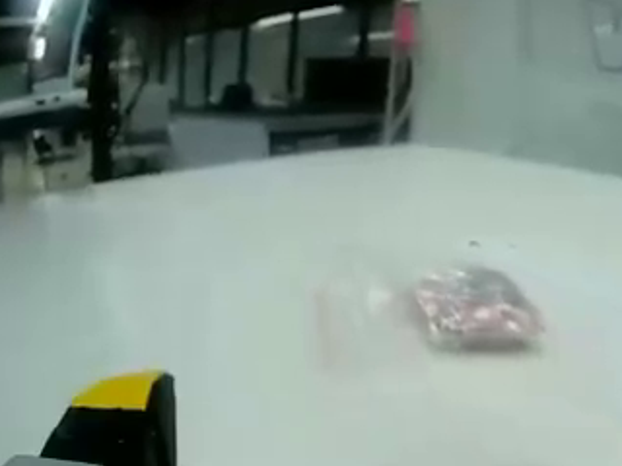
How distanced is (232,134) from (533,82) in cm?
192.3

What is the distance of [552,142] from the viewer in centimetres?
224.0

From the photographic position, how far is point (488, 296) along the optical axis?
8.52 inches

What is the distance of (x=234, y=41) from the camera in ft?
14.486

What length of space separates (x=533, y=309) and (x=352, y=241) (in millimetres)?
186

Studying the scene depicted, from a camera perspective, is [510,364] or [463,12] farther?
[463,12]

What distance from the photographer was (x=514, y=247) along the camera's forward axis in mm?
346

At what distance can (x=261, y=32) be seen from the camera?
4142 mm

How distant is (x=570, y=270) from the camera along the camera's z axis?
28.9 centimetres

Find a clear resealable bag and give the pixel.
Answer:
(436, 305)

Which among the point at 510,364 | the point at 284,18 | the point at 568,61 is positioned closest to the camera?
the point at 510,364

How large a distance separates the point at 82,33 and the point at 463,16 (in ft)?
9.122

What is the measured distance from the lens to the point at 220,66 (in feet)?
15.237

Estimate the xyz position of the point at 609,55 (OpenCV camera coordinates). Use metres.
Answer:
(1.777, -1.074, 1.844)

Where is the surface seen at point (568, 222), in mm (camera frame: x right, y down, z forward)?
(301, -8, 419)

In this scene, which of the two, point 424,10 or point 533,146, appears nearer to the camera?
point 533,146

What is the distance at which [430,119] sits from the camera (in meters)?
2.860

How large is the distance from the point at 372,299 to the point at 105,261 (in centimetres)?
21.9
